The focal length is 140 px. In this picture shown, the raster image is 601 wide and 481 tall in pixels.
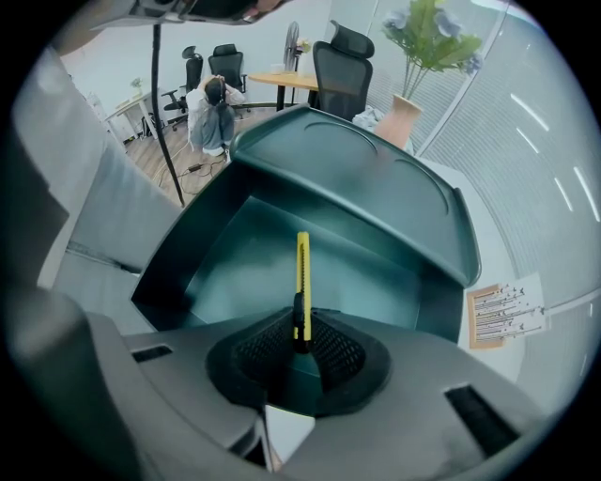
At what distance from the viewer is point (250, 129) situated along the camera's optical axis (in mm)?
99

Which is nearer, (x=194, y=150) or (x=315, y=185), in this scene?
(x=315, y=185)

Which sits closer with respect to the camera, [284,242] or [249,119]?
[284,242]

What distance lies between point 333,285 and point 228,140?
1.778 m

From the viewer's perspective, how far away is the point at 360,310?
0.121 m

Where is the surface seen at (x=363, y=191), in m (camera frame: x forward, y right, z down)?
(0.102, 0.049, -0.036)

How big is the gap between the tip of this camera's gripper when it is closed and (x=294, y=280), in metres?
0.026

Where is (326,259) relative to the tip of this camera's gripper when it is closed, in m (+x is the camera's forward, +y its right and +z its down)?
(0.032, 0.033, -0.031)

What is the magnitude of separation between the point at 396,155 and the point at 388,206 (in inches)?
4.01

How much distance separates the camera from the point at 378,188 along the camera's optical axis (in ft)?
0.351

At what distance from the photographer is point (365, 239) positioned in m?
0.138

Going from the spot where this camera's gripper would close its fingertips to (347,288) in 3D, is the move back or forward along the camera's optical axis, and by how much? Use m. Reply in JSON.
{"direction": "forward", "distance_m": 0.023}

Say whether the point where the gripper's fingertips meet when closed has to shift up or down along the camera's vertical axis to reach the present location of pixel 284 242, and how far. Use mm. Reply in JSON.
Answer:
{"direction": "up", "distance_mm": 48}

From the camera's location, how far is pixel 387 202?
0.332 ft

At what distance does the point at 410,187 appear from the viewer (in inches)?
4.64

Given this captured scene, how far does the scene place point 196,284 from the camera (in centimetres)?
11.4

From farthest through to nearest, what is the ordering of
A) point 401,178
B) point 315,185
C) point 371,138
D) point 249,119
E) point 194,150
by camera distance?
1. point 249,119
2. point 194,150
3. point 371,138
4. point 401,178
5. point 315,185

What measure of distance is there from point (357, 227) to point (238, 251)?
11.9 centimetres

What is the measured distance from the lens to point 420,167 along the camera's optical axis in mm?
141

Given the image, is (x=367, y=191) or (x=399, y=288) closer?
(x=367, y=191)

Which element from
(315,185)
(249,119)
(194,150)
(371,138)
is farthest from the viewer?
(249,119)

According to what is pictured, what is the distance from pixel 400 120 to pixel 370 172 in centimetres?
12.7

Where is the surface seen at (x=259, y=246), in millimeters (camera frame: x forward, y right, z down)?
(138, -41, 9)

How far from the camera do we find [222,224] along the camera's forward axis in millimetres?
132

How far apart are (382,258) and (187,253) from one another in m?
0.193

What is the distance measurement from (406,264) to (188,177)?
1662 mm

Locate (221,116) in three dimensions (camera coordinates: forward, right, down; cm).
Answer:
(100.3, -76.4, -116.2)
